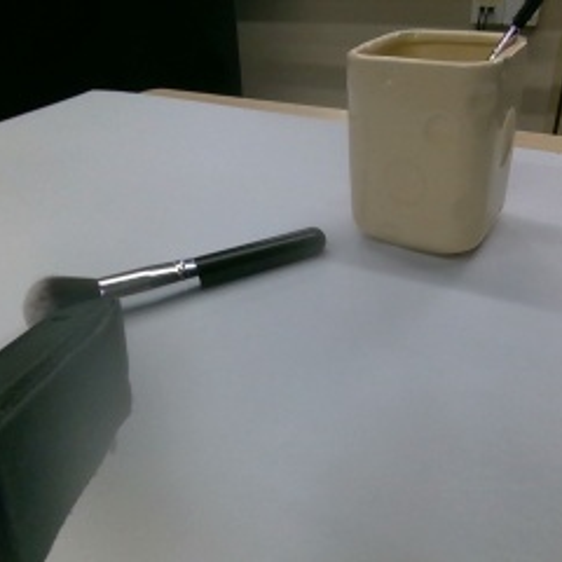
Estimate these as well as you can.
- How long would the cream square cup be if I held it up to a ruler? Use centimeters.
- 13 cm
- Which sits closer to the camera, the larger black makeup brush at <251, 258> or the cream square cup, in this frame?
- the cream square cup
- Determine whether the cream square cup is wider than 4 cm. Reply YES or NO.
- YES
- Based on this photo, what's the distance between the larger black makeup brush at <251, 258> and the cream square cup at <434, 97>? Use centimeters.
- 13 cm
